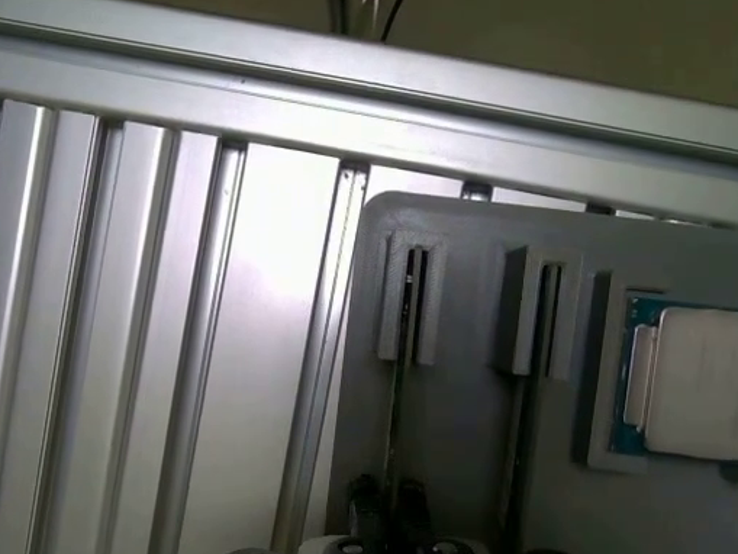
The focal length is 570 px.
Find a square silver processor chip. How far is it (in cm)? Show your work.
Location: (712, 380)
Opposite edges: (705, 457), (722, 311)
Span in the image = sqrt((722 - 705)**2 + (457 - 311)**2) = 147 px
True span ~ 4.1 cm
Distance from the camera = focal length * true span / span in the image = 570 * 4.1 / 147 = 15.9 cm
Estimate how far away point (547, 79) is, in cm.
18.0
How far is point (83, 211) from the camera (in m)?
0.184
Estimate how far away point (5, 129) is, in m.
0.183
